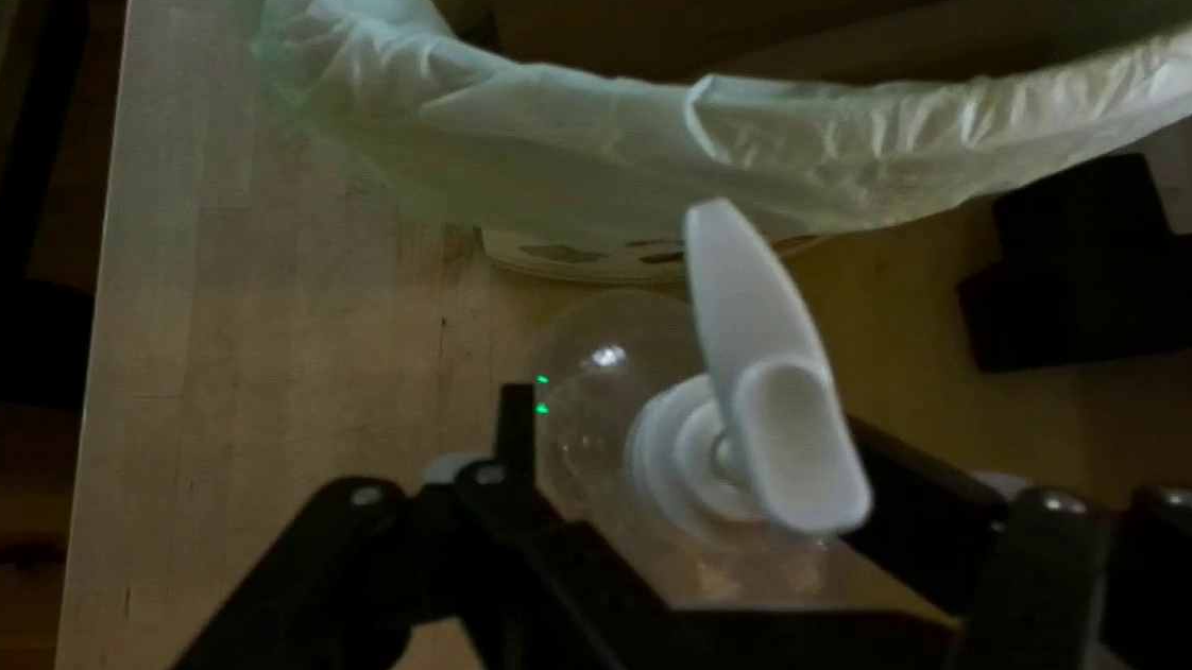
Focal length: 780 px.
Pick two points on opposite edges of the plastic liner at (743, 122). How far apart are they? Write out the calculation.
Actual size ≈ 19.6 cm
Edge pixels: (282, 87), (1110, 151)
Size in the image = √((1110 − 282)² + (151 − 87)²) = 830 px
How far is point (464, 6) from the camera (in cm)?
29.4
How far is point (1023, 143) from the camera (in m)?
0.170
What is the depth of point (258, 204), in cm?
37.3
